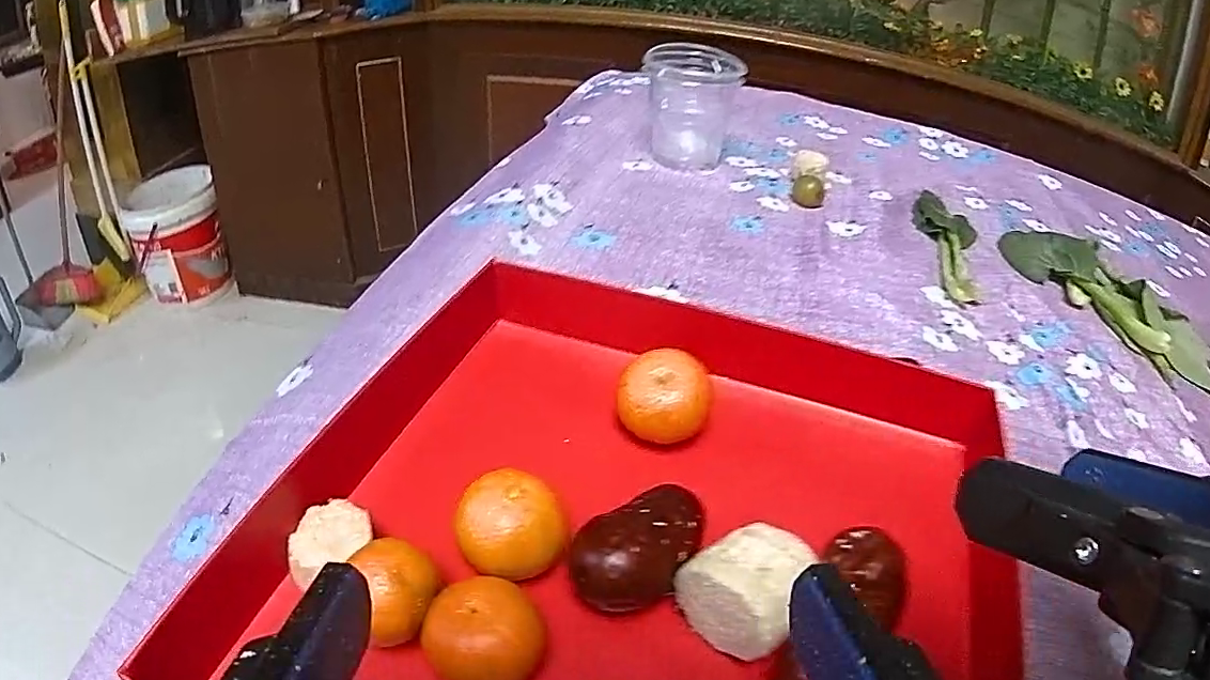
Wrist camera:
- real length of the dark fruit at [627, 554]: 46mm
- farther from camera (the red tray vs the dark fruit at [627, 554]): The red tray
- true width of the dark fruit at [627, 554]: 30mm
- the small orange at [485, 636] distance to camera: 167mm
